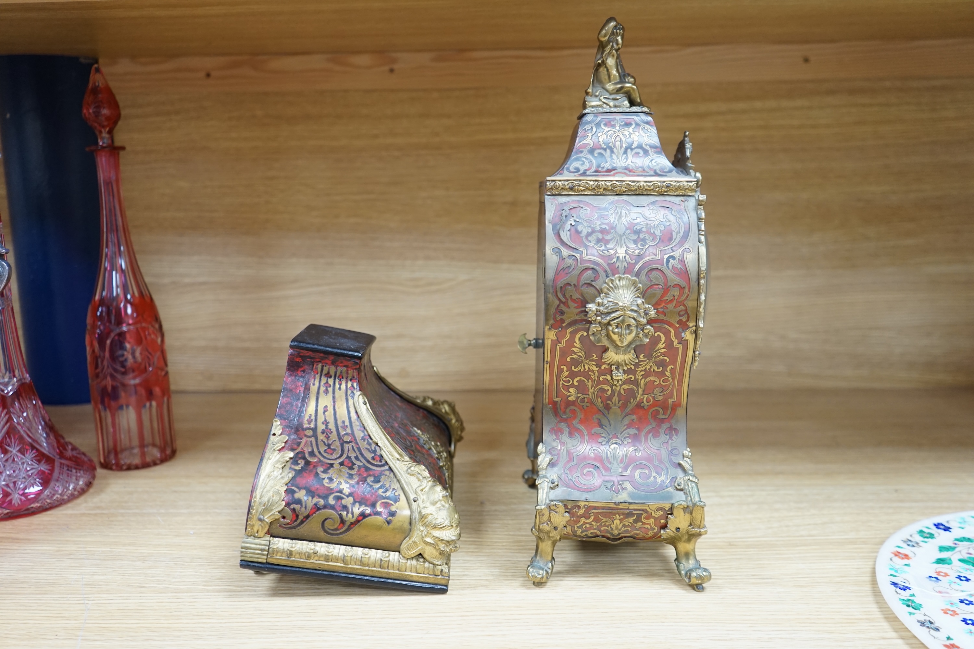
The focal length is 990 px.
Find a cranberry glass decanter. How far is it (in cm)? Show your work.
Pixel: (123, 319)
Opposite edges: (96, 65), (137, 468)
Apparent size = √((137 - 96)² + (468 - 65)²) = 405 px
Real size ≈ 38.0 cm
Depth = focal length · real size / apparent size = 990 · 38.0 / 405 = 92.9 cm
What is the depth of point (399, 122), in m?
1.103
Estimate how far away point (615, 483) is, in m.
0.764
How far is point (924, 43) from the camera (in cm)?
106.1
